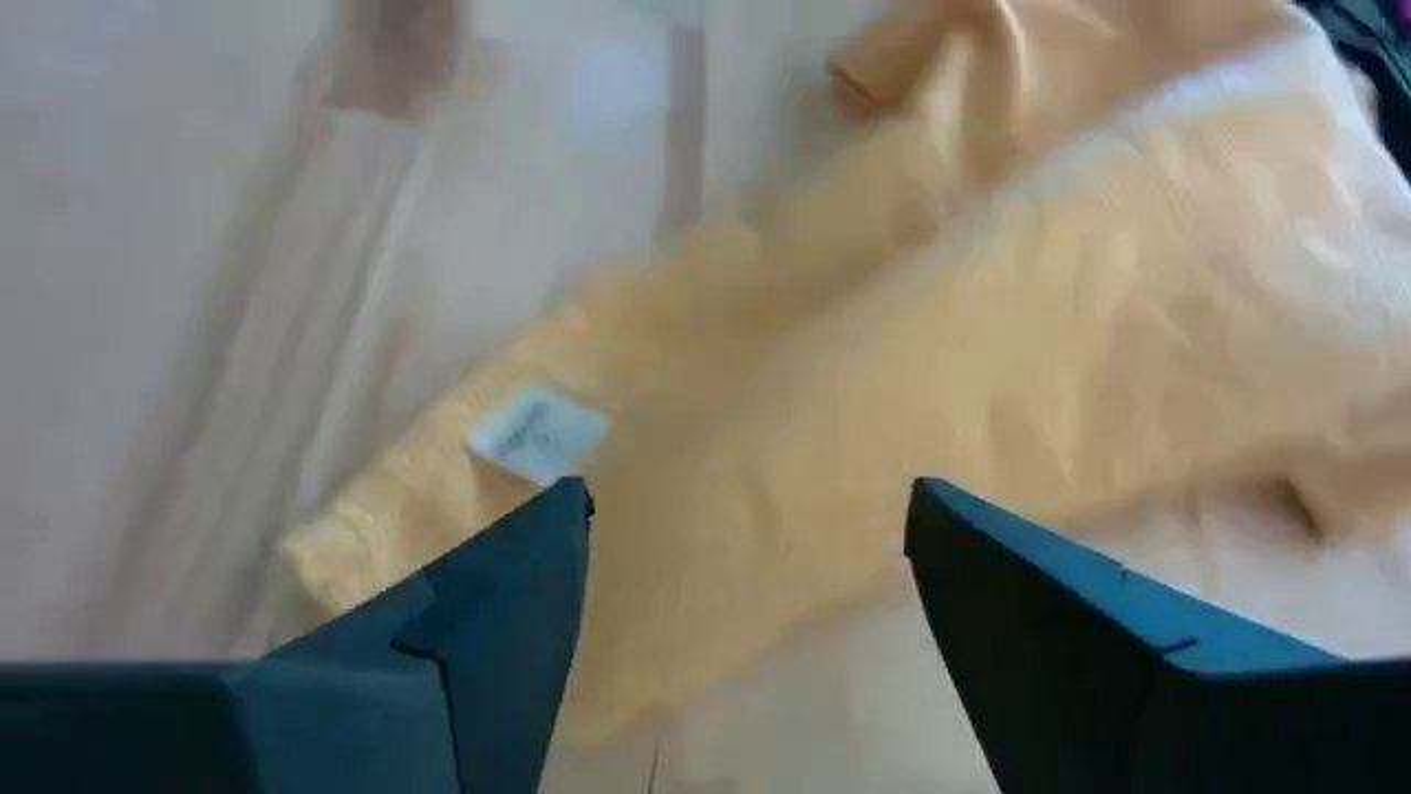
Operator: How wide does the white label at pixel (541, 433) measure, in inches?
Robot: 1.1 inches.
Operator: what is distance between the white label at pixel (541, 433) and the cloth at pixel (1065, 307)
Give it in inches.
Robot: 6.2 inches.
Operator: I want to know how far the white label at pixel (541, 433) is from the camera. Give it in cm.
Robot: 19.3 centimeters.
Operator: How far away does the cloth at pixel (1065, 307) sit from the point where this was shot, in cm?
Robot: 21.3 centimeters.
